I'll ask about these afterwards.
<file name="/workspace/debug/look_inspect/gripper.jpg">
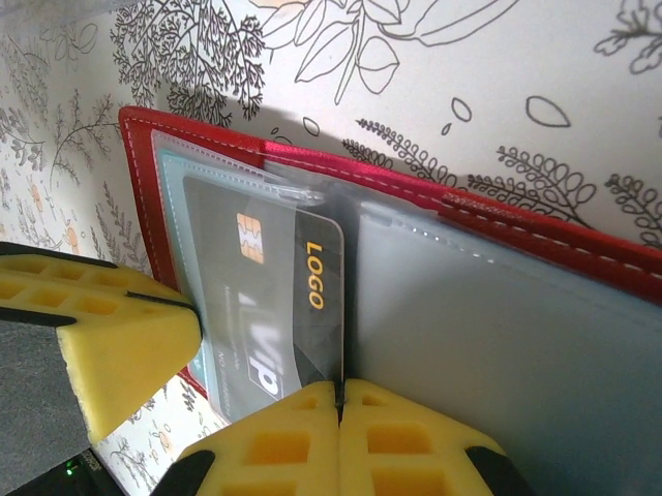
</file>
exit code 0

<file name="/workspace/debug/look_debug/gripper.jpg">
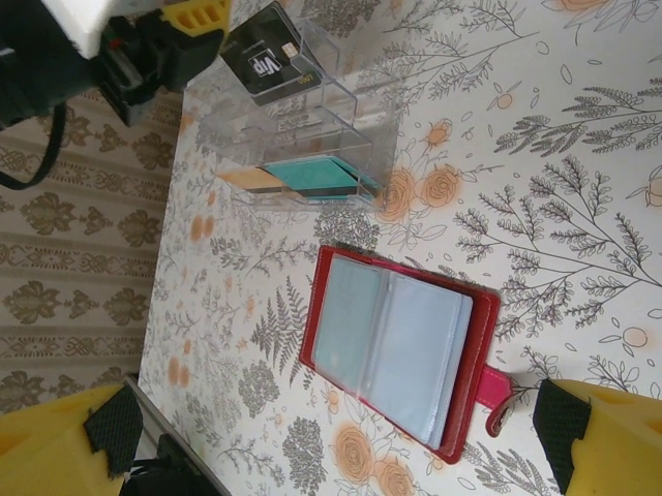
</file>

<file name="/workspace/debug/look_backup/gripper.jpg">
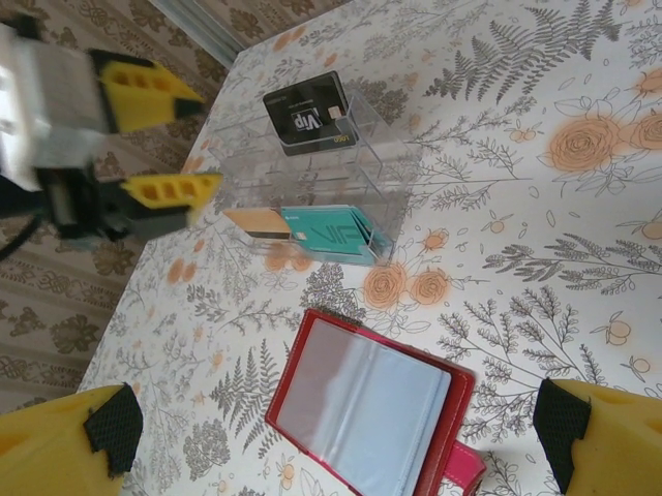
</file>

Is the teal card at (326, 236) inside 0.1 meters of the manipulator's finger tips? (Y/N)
N
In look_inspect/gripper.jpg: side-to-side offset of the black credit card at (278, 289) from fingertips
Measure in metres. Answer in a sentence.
I need to move sideways to line up with the black credit card at (278, 289), and the move is 0.014 meters to the left.
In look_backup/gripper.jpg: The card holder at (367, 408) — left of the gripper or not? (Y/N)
N
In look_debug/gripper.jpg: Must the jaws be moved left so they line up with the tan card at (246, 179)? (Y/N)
Y
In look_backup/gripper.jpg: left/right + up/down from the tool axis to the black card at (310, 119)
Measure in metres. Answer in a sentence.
The planar move that aligns the end effector with the black card at (310, 119) is 0.018 meters to the left and 0.028 meters up.
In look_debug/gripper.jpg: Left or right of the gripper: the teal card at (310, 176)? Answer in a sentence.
To line up with the teal card at (310, 176), the gripper must shift left.
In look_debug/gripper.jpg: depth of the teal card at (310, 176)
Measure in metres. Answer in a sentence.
The distance from the camera to the teal card at (310, 176) comes out to 0.320 meters.
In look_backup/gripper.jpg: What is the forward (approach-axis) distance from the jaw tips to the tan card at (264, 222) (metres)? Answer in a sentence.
Moving straight along its axis, the tool tip reaches the level of the tan card at (264, 222) after 0.310 meters.
